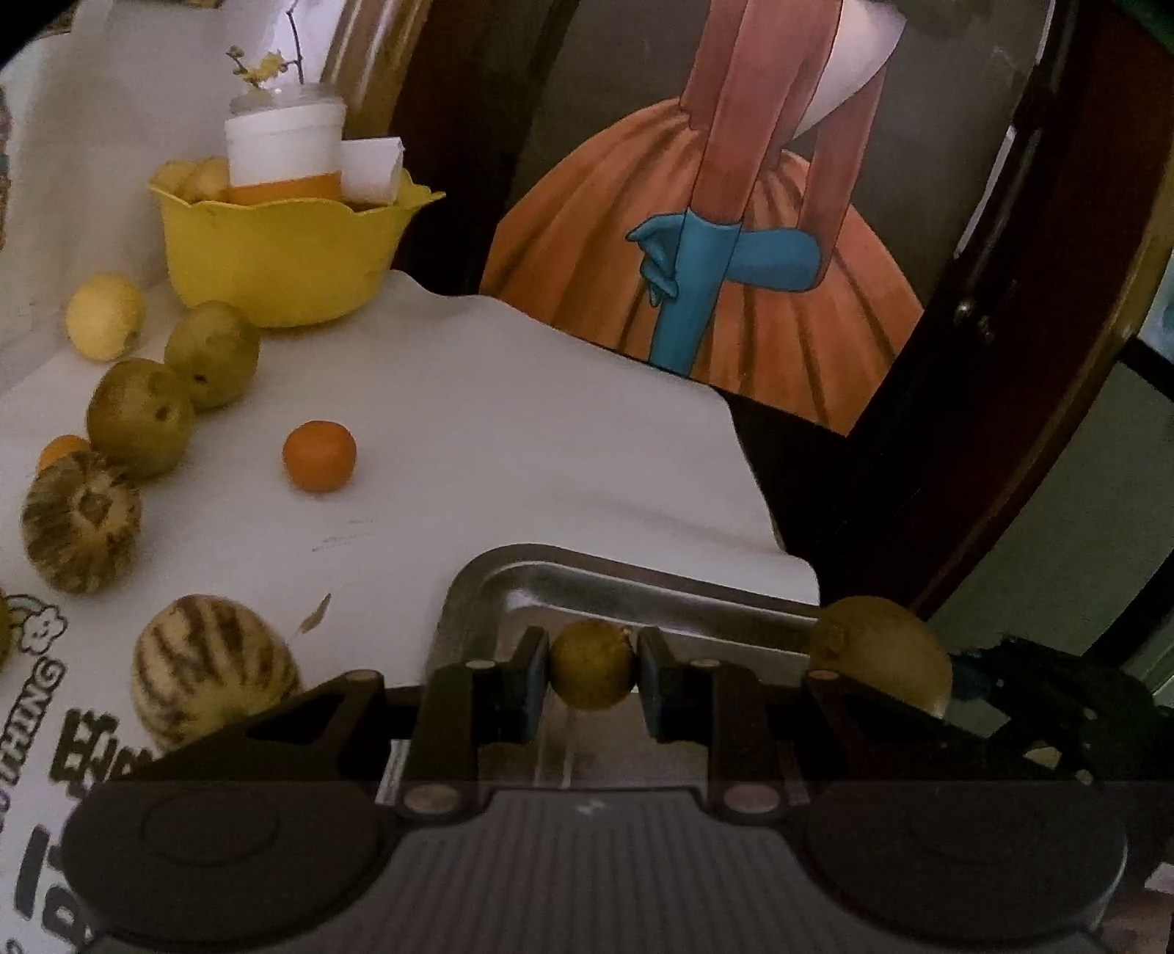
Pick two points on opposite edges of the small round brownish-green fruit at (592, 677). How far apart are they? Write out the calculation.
Real span: about 2.4 cm
Edge pixels: (592, 619), (592, 711)
Apparent span = 711 - 619 = 92 px
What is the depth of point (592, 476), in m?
0.304
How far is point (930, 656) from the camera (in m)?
0.164
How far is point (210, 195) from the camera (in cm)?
25.2
